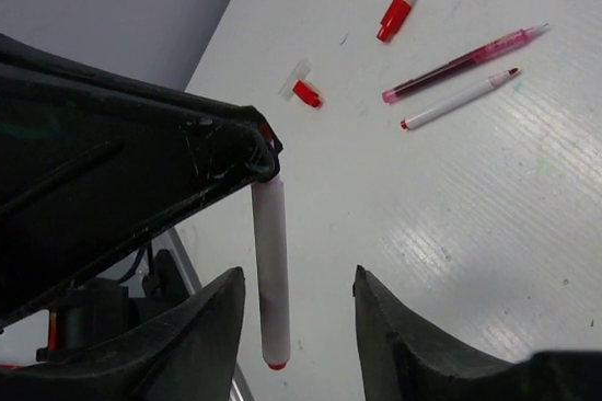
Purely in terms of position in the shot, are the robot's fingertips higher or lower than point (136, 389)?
The robot's fingertips are higher in the shot.
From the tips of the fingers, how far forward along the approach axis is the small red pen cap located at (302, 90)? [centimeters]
28.2 cm from the fingertips.
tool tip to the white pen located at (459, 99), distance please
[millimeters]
It's 220 mm.
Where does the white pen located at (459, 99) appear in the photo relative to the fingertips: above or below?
In the photo, the white pen located at (459, 99) is above the fingertips.
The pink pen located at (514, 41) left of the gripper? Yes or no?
No
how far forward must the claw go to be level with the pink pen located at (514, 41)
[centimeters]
Still 19.4 cm.
